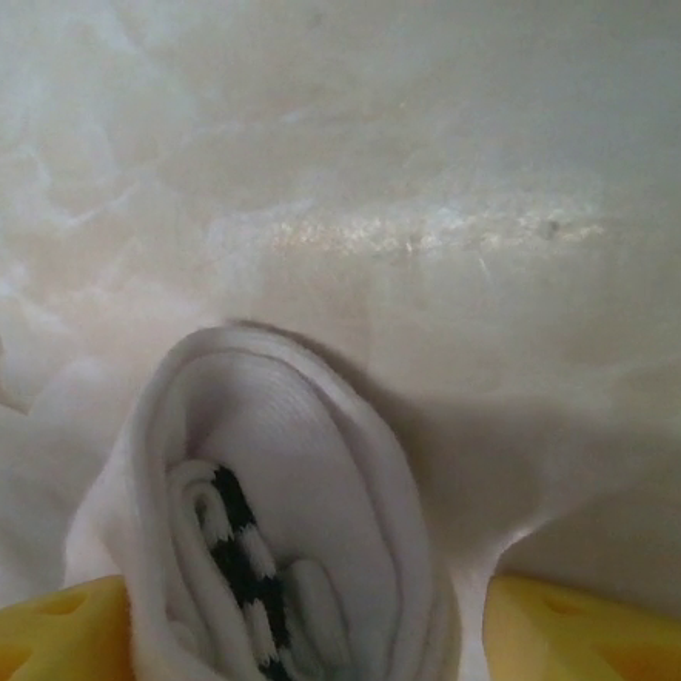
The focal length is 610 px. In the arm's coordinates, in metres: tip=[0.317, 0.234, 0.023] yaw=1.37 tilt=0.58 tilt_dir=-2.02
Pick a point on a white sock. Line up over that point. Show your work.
White sock: at (328, 461)
Going straight down, the gripper lands at: (315, 605)
Error right in the picture ≈ -0.002 m
Error up in the picture ≈ 0.020 m
Picture right, in the arm's axes = (cos(yaw), sin(yaw)) = (cos(1.37), sin(1.37)) = (0.199, 0.980)
Picture up, in the arm's axes = (-sin(yaw), cos(yaw)) = (-0.980, 0.199)
Move = error right × picture right + error up × picture up = -0.002 × (0.199, 0.980) + 0.020 × (-0.980, 0.199) = (-0.020, 0.002) m
Goal = tip + move = (0.317, 0.234) + (-0.020, 0.002) = (0.297, 0.236) m
Length of the move = √((-0.020)² + 0.002²) = 0.02010 m
Lined up to begin with (within 0.02 m)? 0.02010 ≥ 0.02, so no
